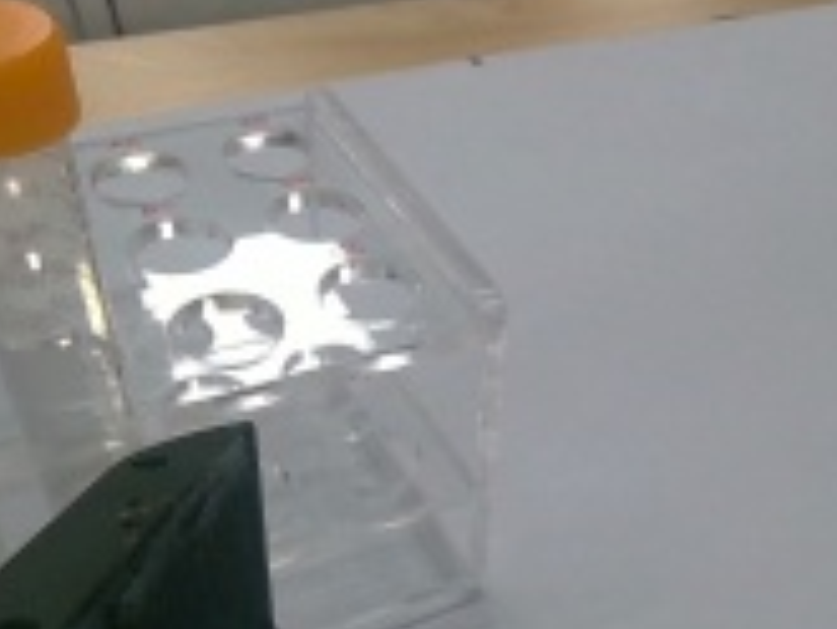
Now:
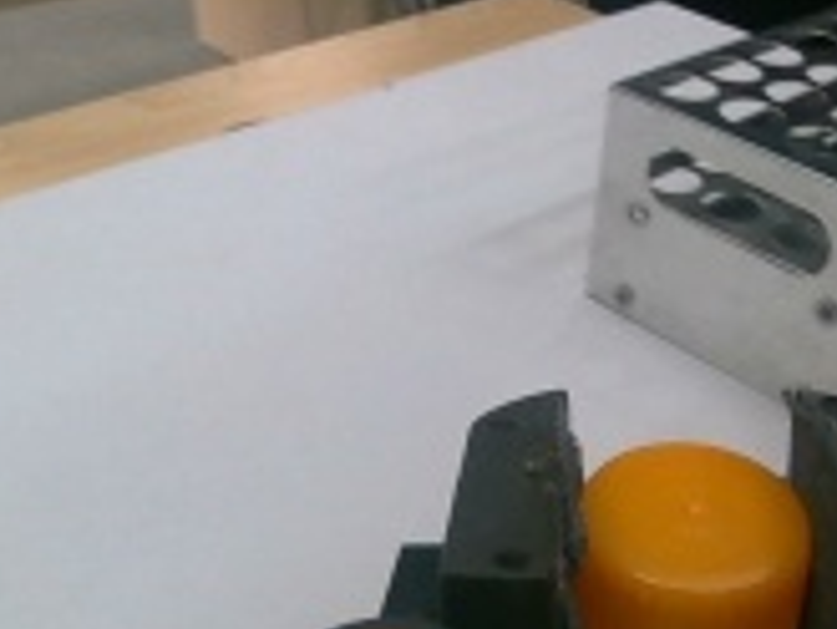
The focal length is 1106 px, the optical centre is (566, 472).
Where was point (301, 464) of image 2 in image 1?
[827, 340]
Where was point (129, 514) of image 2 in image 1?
[669, 353]
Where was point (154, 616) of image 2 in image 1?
[700, 449]
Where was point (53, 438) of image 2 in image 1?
[594, 270]
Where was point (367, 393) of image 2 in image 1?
out of view
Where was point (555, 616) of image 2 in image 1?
on the gripper
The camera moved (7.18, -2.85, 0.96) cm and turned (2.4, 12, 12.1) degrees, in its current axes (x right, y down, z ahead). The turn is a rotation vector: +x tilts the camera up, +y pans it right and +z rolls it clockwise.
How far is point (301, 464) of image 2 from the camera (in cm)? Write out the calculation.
In image 1: (827, 340)
Lens distortion: small
With the camera's turn undone = (827, 340) rotated by (-2.4, -12, -12.1) degrees = (564, 363)
Disparity in x = 564 − 301 = 263 px
Pixels from centre = 564 − 566 = -2 px
Depth = (focal length × move right − pixels from centre × move ahead) ÷ disparity = (1106 × 7.18 − (-2) × 0.96) ÷ 263 = (7941.08 − (-1.92)) ÷ 263 = 7943 ÷ 263 = 30.2 cm
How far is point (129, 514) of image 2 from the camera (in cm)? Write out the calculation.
In image 1: (669, 353)
Lens distortion: small
With the camera's turn undone = (669, 353) rotated by (-2.4, -12, -12.1) degrees = (416, 405)
Disparity in x = 416 − 129 = 287 px
Pixels from centre = 416 − 566 = -150 px
Depth = (focal length × move right − pixels from centre × move ahead) ÷ disparity = (1106 × 7.18 − (-150) × 0.96) ÷ 287 = (7941.08 − (-144)) ÷ 287 = 8085.08 ÷ 287 = 28.2 cm
